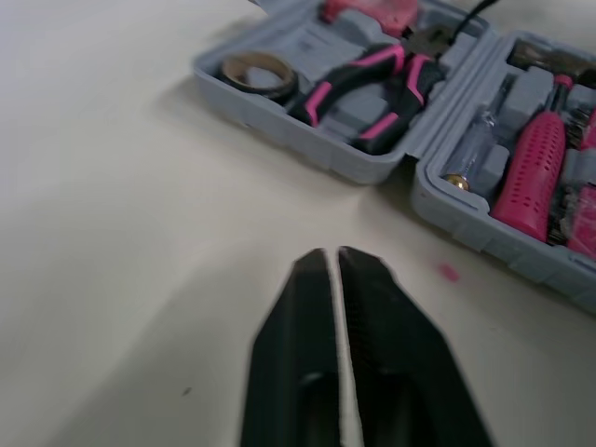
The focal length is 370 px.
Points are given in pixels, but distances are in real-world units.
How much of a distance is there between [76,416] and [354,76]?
191 mm

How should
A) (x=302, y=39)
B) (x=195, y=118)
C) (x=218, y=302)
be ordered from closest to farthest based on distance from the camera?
(x=218, y=302) → (x=195, y=118) → (x=302, y=39)

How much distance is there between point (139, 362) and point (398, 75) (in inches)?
7.84

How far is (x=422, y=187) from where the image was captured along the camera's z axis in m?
0.15

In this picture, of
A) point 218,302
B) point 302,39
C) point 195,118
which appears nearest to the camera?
point 218,302

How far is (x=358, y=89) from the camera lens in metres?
0.20

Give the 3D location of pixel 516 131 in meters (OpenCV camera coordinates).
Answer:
(0.118, -0.051, 0.202)

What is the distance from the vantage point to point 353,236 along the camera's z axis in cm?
15.5

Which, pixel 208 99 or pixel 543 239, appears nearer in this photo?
pixel 543 239

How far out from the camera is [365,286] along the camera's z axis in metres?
0.08

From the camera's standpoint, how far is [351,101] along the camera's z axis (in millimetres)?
194

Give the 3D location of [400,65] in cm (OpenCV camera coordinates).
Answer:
(5.9, -9.5, 22.0)

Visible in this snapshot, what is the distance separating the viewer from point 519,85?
0.724 feet

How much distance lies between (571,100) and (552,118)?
3.7 centimetres

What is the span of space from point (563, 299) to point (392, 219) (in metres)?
0.08

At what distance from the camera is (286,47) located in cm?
22.1

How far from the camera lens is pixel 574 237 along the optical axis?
0.499 ft

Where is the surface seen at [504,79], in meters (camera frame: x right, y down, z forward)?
(0.127, -0.091, 0.230)

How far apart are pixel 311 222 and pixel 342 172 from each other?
0.102 feet

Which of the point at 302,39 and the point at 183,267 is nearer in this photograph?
the point at 183,267

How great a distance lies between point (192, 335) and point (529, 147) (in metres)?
0.18

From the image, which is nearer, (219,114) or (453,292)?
(453,292)

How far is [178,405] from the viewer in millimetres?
110
